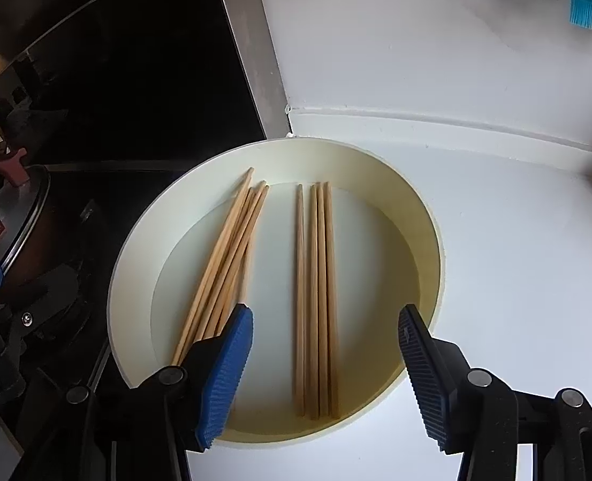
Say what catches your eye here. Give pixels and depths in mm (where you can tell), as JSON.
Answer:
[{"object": "neat parallel group", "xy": [316, 296], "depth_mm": 283}, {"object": "blue brush", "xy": [582, 7]}, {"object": "round cream tray", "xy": [403, 189], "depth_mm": 275}]

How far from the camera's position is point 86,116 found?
46.0 cm

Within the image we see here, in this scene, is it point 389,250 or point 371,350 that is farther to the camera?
point 389,250

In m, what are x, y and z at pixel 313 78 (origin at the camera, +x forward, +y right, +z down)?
(0.395, 0.020, -0.211)

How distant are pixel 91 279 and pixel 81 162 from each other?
38.8cm

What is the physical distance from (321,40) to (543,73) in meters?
0.272

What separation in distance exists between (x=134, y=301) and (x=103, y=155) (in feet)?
1.284

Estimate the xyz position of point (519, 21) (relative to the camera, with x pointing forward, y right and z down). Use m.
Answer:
(0.232, 0.232, -0.237)

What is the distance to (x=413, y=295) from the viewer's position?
0.268 metres

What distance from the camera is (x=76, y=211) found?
14.18 inches

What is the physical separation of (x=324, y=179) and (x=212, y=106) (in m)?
0.168

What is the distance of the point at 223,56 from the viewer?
31.1 cm

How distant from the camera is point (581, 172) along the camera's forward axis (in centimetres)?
32.4

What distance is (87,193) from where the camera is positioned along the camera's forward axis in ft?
1.710

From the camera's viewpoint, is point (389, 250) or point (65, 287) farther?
point (389, 250)

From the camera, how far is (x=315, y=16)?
0.320 meters

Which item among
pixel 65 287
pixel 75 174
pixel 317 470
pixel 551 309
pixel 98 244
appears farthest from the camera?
pixel 75 174

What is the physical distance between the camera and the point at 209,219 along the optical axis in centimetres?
36.8
